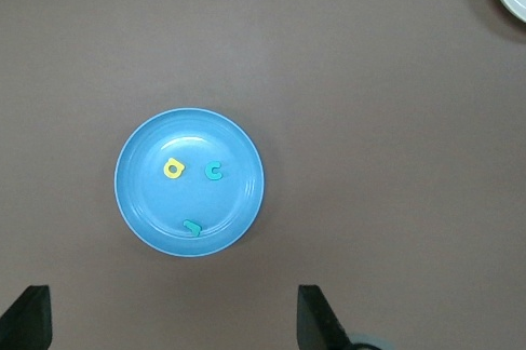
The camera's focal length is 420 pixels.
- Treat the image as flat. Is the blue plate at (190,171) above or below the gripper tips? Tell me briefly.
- The blue plate at (190,171) appears above the gripper tips in the image.
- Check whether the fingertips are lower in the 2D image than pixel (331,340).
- No.
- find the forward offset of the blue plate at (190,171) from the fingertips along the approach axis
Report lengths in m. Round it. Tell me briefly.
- Something like 0.41 m.
